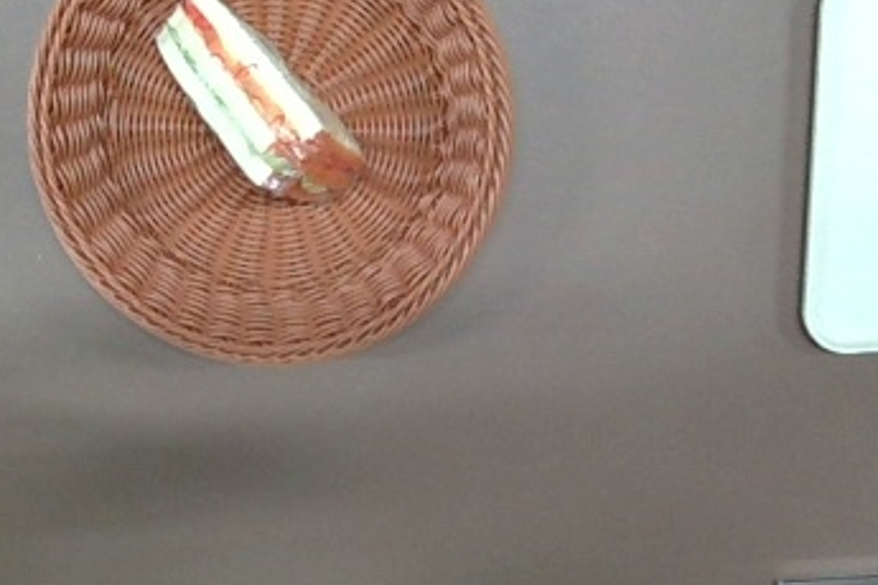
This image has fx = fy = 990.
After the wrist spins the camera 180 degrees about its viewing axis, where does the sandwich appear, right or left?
right

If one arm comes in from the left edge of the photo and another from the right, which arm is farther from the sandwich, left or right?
right

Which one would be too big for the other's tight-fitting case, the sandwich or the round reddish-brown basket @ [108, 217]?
the round reddish-brown basket

